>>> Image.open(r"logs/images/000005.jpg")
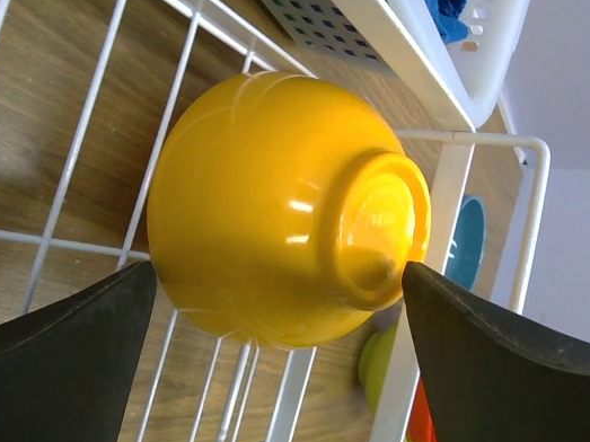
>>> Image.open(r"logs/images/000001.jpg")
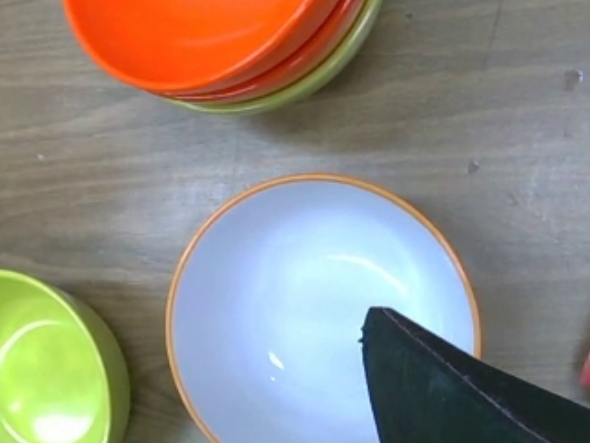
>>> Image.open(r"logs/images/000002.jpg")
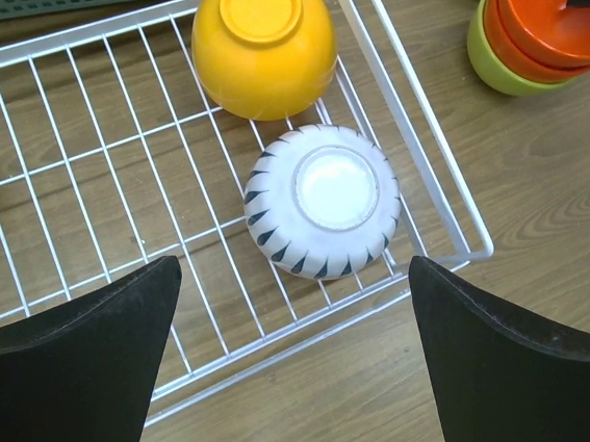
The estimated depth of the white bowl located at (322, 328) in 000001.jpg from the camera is 0.298 m.
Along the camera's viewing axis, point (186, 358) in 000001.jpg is 0.269 m out.
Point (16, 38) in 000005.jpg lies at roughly 0.148 m from the camera.
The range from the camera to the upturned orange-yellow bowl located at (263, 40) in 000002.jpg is 0.255 m.
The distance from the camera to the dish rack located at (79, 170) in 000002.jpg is 0.330 m.
